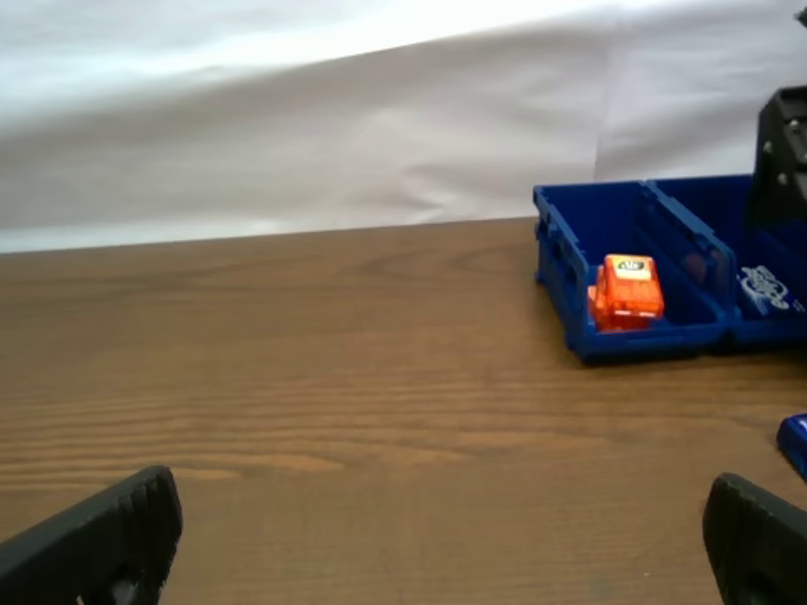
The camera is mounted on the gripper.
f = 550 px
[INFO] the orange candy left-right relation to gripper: Right
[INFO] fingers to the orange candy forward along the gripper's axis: 28.6 centimeters
